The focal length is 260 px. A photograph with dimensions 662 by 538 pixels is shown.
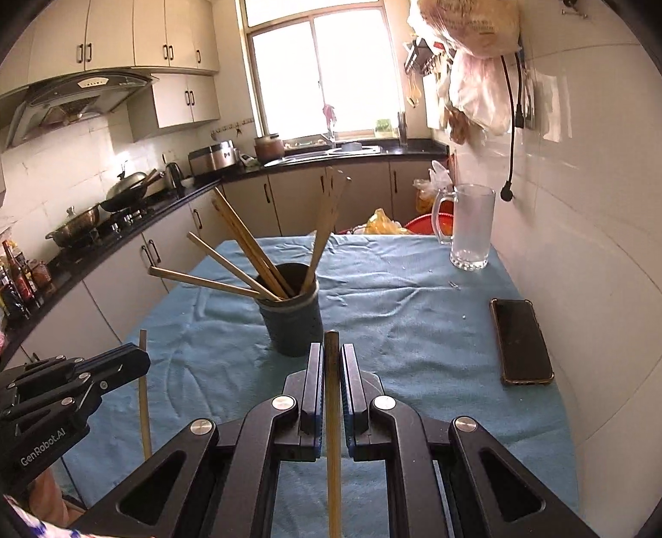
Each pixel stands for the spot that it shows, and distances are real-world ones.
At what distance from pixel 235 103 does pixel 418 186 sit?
166.2 centimetres

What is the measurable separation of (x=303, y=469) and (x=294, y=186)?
152.7cm

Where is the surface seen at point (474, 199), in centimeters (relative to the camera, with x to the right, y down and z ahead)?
(24.3, -12.1, 39.0)

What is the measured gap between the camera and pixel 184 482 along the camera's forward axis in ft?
0.129

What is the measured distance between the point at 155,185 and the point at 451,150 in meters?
1.977

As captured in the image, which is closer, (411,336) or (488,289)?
(411,336)

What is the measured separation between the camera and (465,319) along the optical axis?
0.348m

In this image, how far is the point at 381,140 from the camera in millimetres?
1780

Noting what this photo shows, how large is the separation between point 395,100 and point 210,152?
138.4 centimetres

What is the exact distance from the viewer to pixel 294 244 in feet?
2.073

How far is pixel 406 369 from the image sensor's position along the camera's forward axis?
0.294m

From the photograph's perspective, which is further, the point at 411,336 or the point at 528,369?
the point at 411,336

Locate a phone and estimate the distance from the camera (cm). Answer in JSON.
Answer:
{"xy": [521, 339], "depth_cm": 28.1}

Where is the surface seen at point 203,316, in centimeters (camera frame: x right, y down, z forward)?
(-23.1, 8.4, 43.2)

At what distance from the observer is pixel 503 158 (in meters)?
0.584

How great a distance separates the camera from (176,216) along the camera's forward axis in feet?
4.004

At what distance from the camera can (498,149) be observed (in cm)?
60.5

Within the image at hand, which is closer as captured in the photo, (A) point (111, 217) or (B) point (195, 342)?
(B) point (195, 342)
